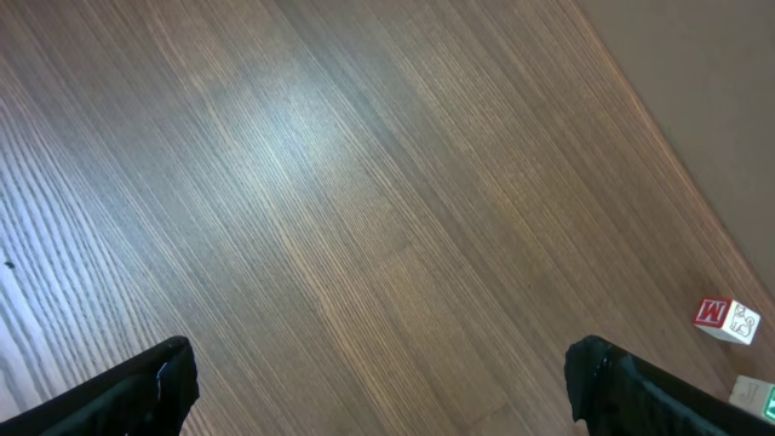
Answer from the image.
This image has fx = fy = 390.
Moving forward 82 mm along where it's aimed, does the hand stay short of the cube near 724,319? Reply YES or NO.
YES
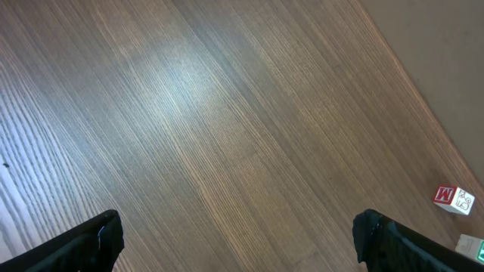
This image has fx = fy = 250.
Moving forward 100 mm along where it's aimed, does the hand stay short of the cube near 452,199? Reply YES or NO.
YES
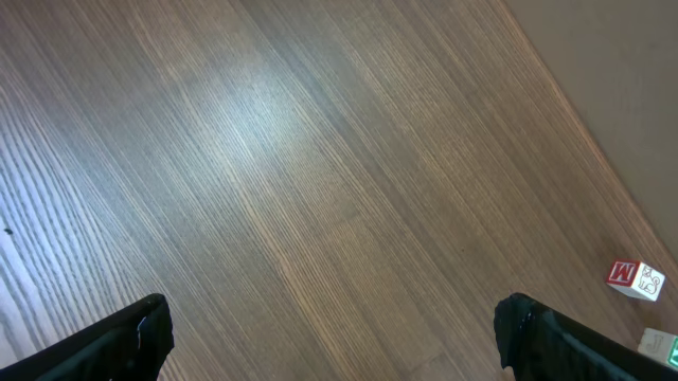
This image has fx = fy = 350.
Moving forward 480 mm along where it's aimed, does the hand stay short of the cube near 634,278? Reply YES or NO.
NO
